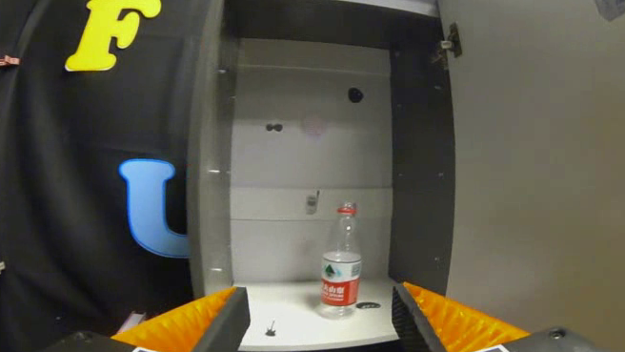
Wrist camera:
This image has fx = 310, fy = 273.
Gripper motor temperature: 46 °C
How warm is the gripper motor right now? The gripper motor is at 46 °C.
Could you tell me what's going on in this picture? A gripper with two orange-padded fingers is facing an open cabinet that holds a clear plastic bottle with a red and white label. To the left, a yellow letter F and a blue letter shaped like a U or J are displayed on a black cloth. The cabinet's pale door is swung out to the right.
Quick one: depth of the surface at (267, 125)? 0.592 meters.
From this vantage point, how far off is the point at pixel (292, 327)? 0.414 meters.
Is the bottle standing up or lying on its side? Standing upright
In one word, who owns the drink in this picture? Unknown
If I'm looking through this camera, how far away is the bottle at pixel (340, 261)? 0.453 meters.
